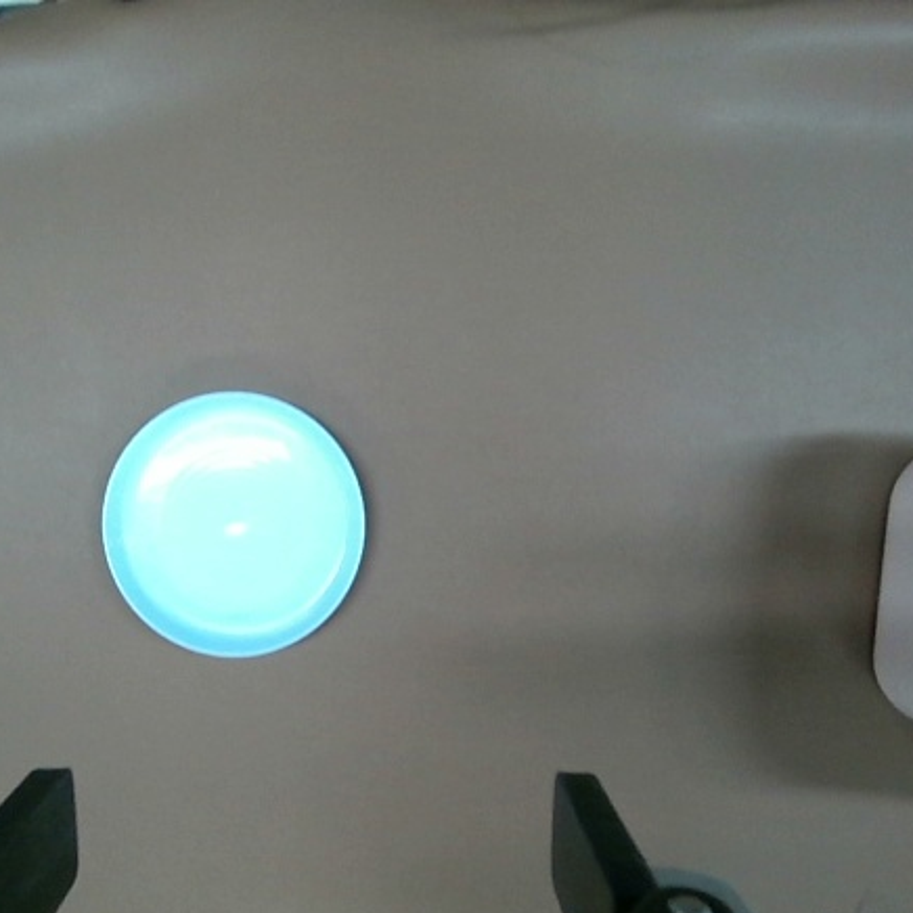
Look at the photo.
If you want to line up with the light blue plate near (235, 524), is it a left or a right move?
left

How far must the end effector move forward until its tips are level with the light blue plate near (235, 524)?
16.5 in

